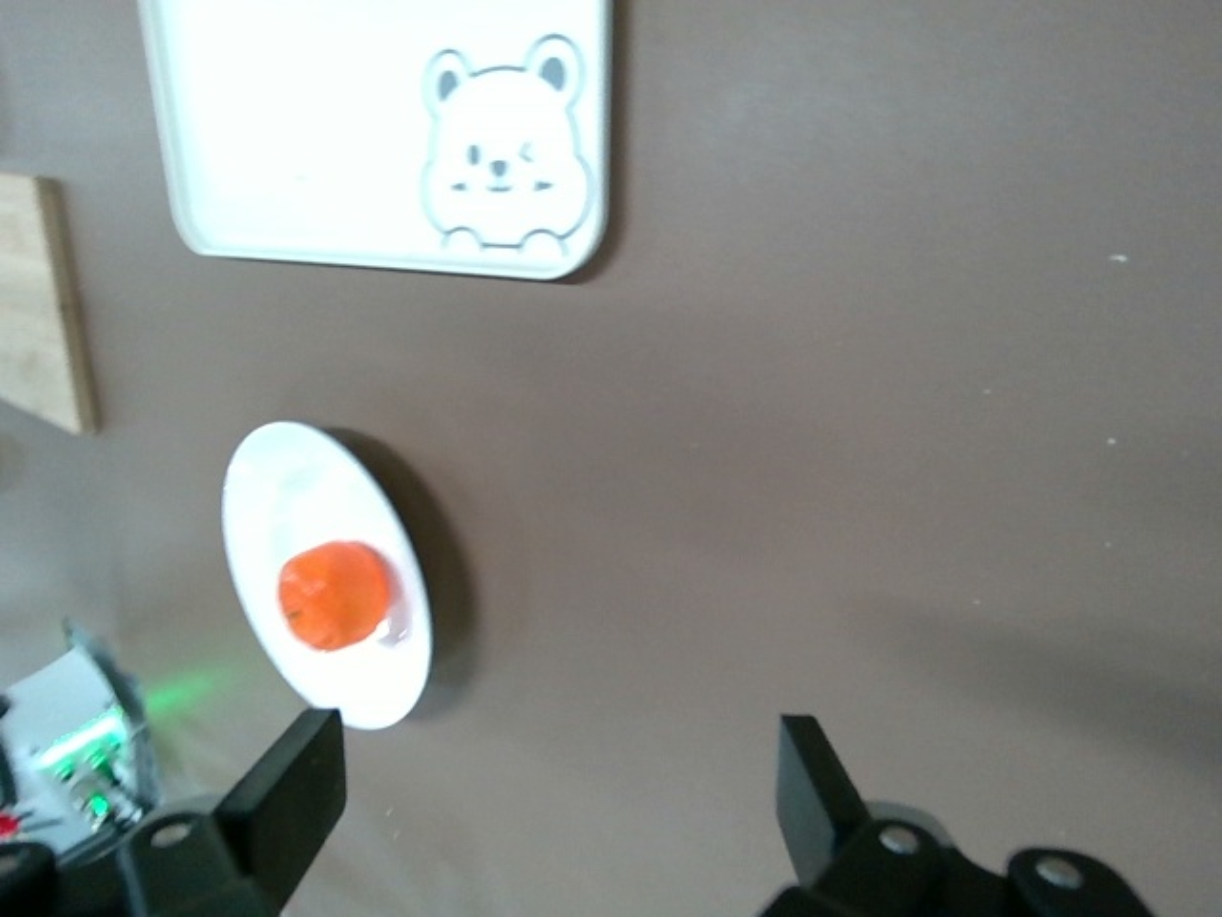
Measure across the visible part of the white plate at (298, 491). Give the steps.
Physical span: about 22.0 cm
Edge pixels: (258, 428), (394, 721)
Span in pixels = sqrt((394 - 258)^2 + (721 - 428)^2) = 323 px
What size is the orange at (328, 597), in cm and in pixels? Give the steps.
Physical span: about 7.1 cm
Edge pixels: (285, 617), (387, 571)
Span in pixels = sqrt((387 - 285)^2 + (617 - 571)^2) = 112 px
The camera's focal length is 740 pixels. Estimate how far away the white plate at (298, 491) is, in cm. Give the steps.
Depth = focal length * physical span / span in pixels = 740 * 22.0 / 323 = 50.4 cm
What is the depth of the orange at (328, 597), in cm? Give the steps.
Depth = focal length * physical span / span in pixels = 740 * 7.1 / 112 = 46.9 cm
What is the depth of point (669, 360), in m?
0.357
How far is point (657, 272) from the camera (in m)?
0.348
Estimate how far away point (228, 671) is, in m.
0.709
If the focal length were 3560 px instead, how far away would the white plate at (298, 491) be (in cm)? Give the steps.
Depth = focal length * physical span / span in pixels = 3560 * 22.0 / 323 = 242.5 cm
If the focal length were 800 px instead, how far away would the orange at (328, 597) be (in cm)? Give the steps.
Depth = focal length * physical span / span in pixels = 800 * 7.1 / 112 = 50.7 cm
